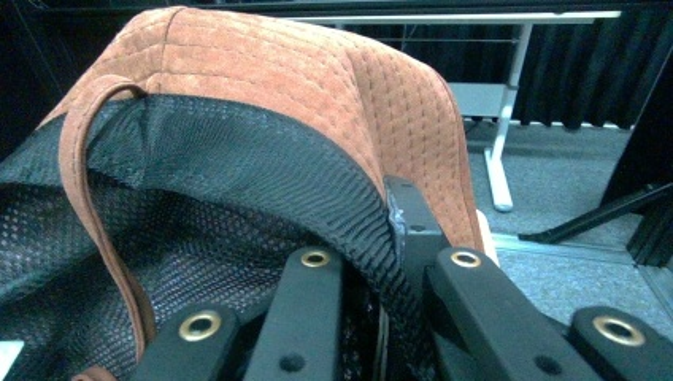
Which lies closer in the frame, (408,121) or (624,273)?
(408,121)

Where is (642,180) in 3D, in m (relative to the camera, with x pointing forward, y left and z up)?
(1.050, -0.939, 0.030)

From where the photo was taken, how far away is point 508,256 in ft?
3.91

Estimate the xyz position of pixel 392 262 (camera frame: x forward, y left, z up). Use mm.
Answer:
(79, -13, -17)

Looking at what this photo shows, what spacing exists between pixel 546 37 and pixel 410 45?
2.222 ft

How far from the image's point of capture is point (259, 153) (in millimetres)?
88

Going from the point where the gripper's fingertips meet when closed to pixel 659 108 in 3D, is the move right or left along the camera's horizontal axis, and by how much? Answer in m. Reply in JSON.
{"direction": "right", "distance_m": 0.890}

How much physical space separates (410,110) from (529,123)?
85.57 inches

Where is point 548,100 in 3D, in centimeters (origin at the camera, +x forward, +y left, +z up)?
(190.2, -117.9, 49.6)

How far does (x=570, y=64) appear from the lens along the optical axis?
1772 mm

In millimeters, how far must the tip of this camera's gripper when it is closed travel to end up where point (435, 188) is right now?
68

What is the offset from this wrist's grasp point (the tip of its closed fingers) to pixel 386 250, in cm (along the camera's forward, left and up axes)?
(-3.3, -0.3, -0.7)

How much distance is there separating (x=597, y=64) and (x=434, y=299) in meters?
2.22

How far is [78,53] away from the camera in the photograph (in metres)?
1.31

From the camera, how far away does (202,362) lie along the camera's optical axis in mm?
52

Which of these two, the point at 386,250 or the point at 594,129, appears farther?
the point at 594,129

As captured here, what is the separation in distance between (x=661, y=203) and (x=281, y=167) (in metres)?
1.37

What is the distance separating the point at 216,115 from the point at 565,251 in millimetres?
1396

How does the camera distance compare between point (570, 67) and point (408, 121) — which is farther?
point (570, 67)

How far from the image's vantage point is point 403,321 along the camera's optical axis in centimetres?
7.6

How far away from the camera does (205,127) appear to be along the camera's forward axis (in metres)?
0.09

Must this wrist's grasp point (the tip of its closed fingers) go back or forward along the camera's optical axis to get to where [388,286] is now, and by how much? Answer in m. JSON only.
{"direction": "back", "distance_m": 0.036}

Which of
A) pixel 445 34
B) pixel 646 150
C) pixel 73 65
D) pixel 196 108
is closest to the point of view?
pixel 196 108

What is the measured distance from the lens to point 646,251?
1.10m

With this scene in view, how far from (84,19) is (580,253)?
75.43 inches

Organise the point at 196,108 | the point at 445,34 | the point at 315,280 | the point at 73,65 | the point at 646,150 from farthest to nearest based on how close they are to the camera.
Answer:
the point at 445,34 → the point at 73,65 → the point at 646,150 → the point at 196,108 → the point at 315,280

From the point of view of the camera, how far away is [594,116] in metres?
1.91
